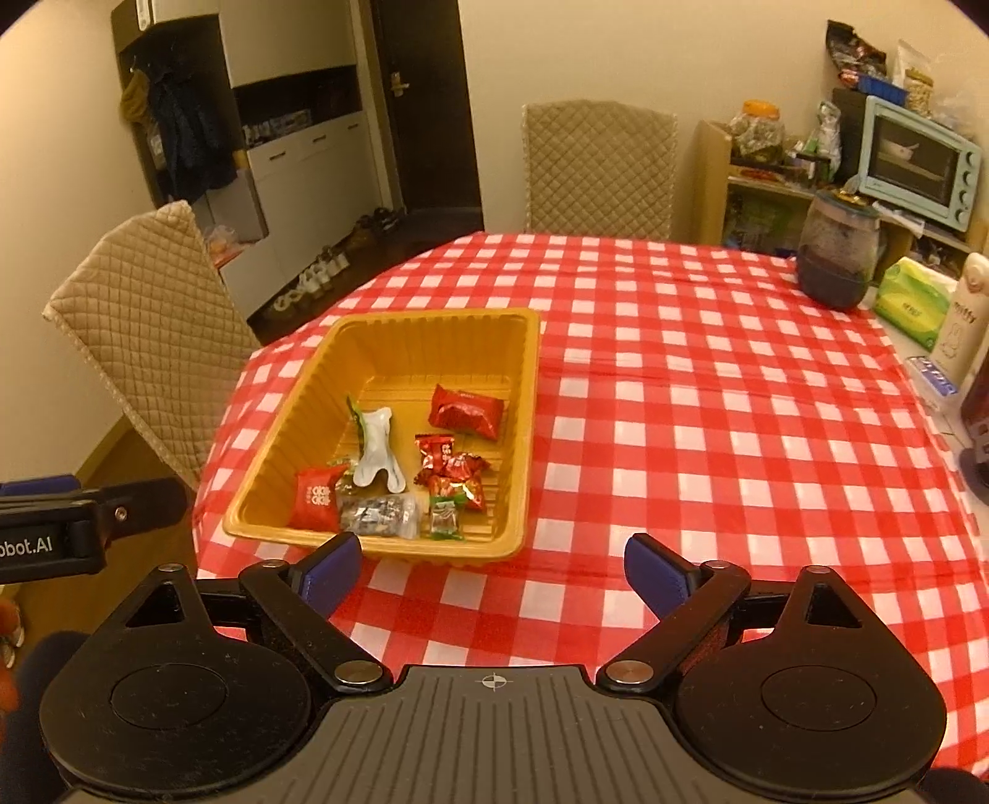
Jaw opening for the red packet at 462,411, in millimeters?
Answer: 35 mm or so.
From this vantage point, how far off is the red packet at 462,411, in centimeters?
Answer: Approximately 40.4 cm.
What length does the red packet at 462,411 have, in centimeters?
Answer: Estimated 6.4 cm.
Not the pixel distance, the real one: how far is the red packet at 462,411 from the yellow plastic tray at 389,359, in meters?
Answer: About 0.133 m, straight-line.
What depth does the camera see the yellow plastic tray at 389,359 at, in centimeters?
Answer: Maybe 48.8 cm.
